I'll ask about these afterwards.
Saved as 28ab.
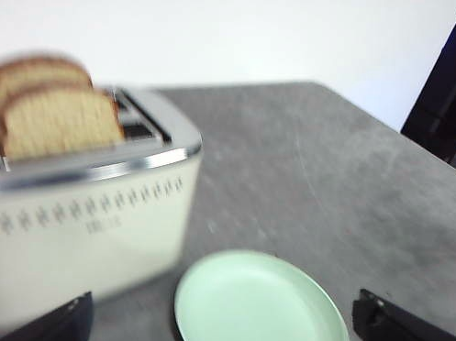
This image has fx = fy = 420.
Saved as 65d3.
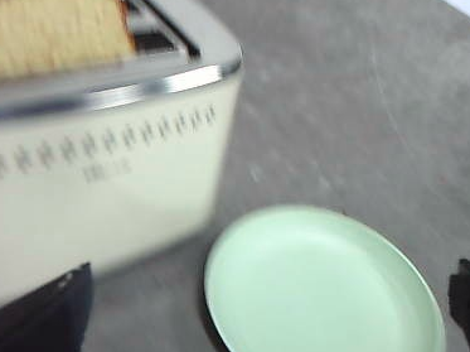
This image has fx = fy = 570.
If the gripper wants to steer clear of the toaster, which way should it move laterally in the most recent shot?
right
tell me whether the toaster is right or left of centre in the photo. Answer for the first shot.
left
